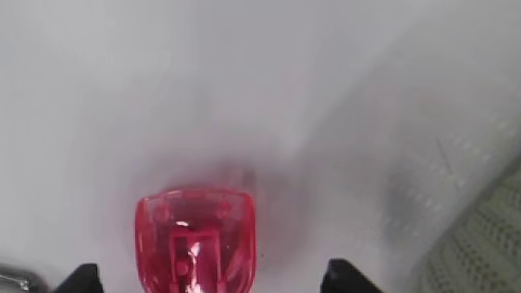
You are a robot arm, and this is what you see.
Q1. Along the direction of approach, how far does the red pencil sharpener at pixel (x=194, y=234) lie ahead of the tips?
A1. 3.7 centimeters

